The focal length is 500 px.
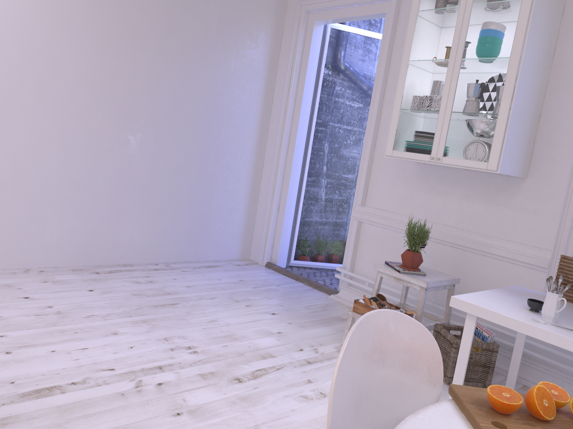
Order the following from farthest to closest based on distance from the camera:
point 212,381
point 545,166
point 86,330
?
point 545,166, point 86,330, point 212,381

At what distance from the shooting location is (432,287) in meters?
3.04

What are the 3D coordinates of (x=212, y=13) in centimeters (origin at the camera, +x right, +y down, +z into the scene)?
(-64, -175, 433)

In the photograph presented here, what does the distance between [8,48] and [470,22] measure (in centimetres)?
303

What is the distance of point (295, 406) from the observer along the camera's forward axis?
2.34m

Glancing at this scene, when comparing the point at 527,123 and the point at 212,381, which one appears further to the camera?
the point at 527,123

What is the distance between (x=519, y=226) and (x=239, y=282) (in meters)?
2.24

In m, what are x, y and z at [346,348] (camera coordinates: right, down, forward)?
(0.13, 0.29, 1.07)

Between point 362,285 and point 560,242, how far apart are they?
59.2 inches

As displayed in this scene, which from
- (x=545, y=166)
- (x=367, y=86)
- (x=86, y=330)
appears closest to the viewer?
(x=86, y=330)

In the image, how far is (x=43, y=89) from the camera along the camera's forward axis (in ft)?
11.7

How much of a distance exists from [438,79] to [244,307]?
6.75 ft

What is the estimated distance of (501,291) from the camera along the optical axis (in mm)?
2638

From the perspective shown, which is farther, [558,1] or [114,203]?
[114,203]

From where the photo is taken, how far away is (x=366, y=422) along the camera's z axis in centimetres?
121

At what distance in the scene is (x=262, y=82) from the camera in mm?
4826

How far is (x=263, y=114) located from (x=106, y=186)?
1710 millimetres

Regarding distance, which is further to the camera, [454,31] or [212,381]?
[454,31]

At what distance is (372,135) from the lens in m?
3.95

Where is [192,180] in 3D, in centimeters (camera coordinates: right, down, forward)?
(-86, -31, 453)

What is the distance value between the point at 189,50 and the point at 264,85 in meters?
0.86

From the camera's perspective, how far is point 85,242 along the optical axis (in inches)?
157

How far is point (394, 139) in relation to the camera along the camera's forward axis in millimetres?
3375
